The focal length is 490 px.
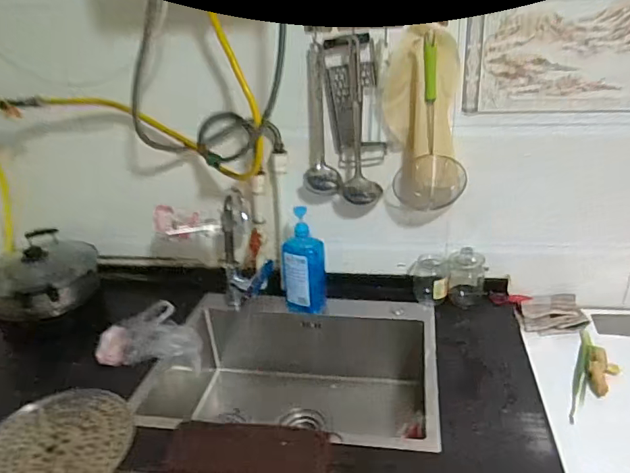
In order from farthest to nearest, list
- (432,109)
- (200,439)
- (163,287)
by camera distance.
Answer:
(163,287), (432,109), (200,439)

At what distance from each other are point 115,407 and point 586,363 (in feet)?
3.245

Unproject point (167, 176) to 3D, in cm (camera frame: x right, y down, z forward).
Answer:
(-37.7, -15.4, 127.4)

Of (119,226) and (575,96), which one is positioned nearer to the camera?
(575,96)

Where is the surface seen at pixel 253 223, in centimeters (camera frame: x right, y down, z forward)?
(-15.4, -3.3, 124.2)

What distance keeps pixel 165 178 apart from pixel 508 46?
874 mm

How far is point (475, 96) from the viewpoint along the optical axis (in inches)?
40.69

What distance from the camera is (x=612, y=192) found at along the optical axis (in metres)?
1.114

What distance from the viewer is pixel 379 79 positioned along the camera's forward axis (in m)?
1.029

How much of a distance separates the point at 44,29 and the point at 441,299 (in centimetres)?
110.5

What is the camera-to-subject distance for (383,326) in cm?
129.4

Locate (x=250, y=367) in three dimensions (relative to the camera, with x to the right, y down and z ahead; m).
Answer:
(-0.171, 0.355, 1.324)

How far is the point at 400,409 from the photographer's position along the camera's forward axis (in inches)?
49.18

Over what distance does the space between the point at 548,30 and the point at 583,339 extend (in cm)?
70.3

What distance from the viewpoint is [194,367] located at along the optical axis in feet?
3.613

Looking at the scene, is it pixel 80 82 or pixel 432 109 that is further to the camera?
pixel 80 82

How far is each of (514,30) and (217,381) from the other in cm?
109.9

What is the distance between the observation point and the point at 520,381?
37.59 inches

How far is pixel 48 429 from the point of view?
93.3 centimetres

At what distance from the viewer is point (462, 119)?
109.4 centimetres

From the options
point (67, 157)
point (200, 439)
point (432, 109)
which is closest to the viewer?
point (200, 439)

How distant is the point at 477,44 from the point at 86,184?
102.2 cm
